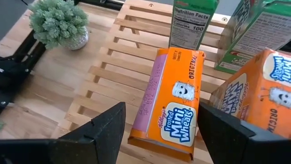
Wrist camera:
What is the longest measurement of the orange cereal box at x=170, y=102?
7.4 cm

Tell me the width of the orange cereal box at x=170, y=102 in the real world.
3.7 cm

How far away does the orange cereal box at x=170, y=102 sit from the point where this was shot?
9.4 cm

